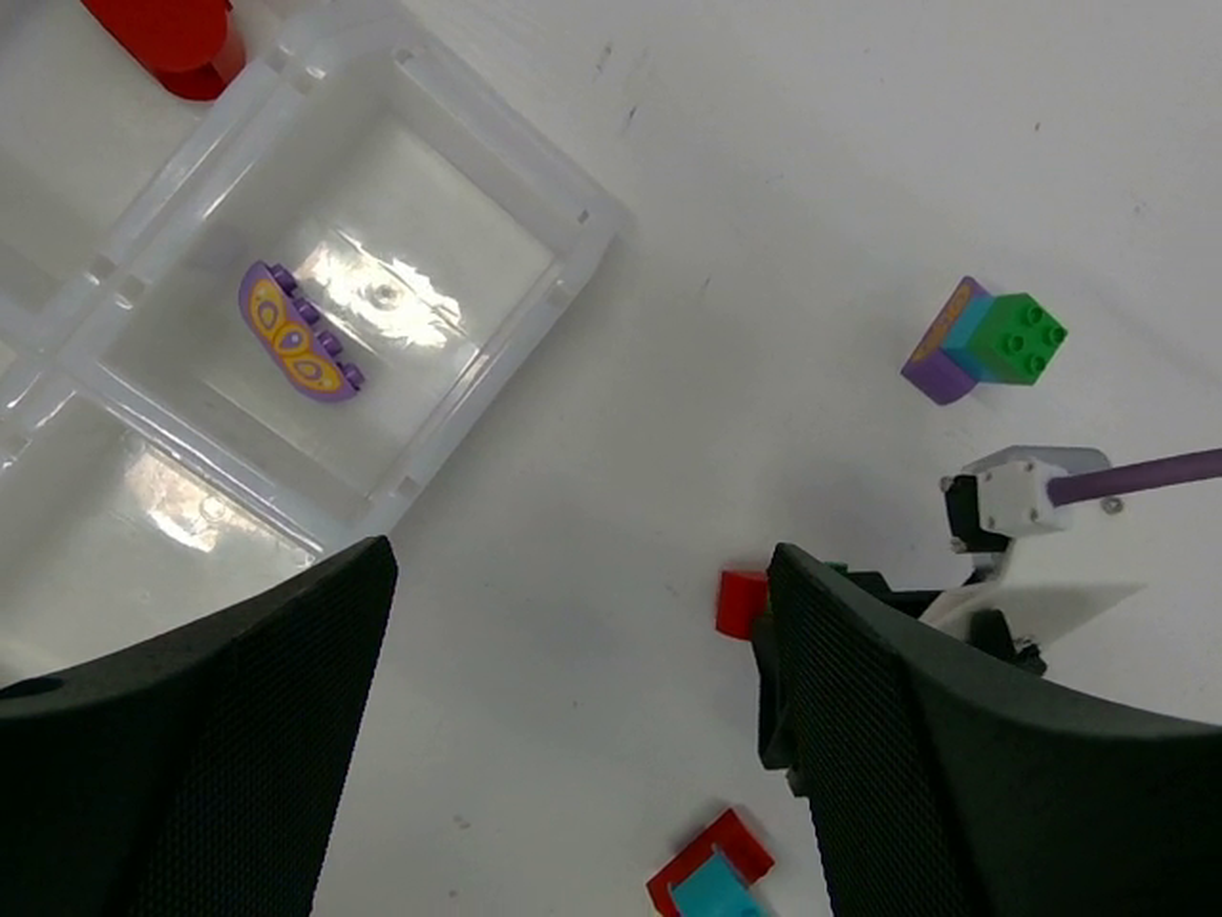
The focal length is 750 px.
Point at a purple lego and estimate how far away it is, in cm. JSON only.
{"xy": [281, 319], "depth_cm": 29.5}
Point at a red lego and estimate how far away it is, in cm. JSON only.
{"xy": [745, 587], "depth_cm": 37.2}
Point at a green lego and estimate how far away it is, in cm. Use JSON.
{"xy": [1016, 342], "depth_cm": 34.6}
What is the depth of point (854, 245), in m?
0.383
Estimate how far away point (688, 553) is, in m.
0.387
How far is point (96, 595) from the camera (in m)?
0.328
